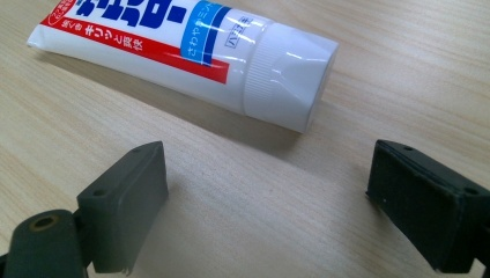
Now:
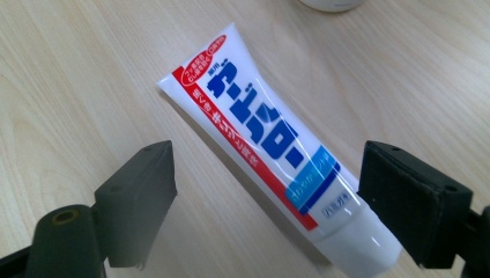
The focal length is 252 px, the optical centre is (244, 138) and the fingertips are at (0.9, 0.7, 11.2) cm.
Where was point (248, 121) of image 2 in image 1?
[122, 14]
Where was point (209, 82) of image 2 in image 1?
[78, 10]
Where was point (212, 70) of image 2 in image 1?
[79, 1]
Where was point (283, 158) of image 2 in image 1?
[165, 21]
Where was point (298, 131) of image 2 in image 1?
out of view
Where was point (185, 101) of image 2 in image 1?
[56, 39]
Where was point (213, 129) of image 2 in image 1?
[90, 45]
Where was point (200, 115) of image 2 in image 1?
[73, 40]
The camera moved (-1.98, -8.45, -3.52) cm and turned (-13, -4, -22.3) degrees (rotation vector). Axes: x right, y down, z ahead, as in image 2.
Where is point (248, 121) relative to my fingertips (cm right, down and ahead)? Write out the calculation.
In image 1: (122, 14)
Lens distortion: small
Without the rotation = (122, 14) rotated by (13, 4, 22.3) degrees = (199, -104)
Disparity in y = -104 - 121 = -225 px
Pixels from centre = -104 - 138 = -242 px
Depth = (focal length · move down - pixels from centre · move ahead) / disparity = (252 · (-8.45) - (-242) · (-3.52)) / (-225) = (-2129.4 - 851.84) / (-225) = -2981.24 / (-225) = 13.2 cm
Right of the camera = (x - centre x) · depth / focal length = (248 - 244) · 13.2 / 252 = 0.2 cm
Down from the camera = (y - centre y) · depth / focal length = (121 - 138) · 13.2 / 252 = -0.9 cm
Offset = (right, down, depth) - fingertips = (0.2, -0.9, 13.2) - (0.9, 0.7, 11.2) = (-0.7, -1.6, 2.0) cm
Would closing now pinch that exact spot? no
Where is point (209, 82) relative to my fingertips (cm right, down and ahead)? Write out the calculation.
In image 1: (78, 10)
Lens distortion: small
Without the rotation = (78, 10) rotated by (13, 4, 22.3) degrees = (154, -127)
Disparity in y = -127 - 82 = -209 px
Pixels from centre = -127 - 138 = -265 px
Depth = (focal length · move down - pixels from centre · move ahead) / disparity = (252 · (-8.45) - (-265) · (-3.52)) / (-209) = (-2129.4 - 932.8) / (-209) = -3062.2 / (-209) = 14.7 cm
Right of the camera = (x - centre x) · depth / focal length = (209 - 244) · 14.7 / 252 = -2.0 cm
Down from the camera = (y - centre y) · depth / focal length = (82 - 138) · 14.7 / 252 = -3.3 cm
Offset = (right, down, depth) - fingertips = (-2.0, -3.3, 14.7) - (0.9, 0.7, 11.2) = (-2.9, -4.0, 3.5) cm
Would closing now pinch that exact spot? no
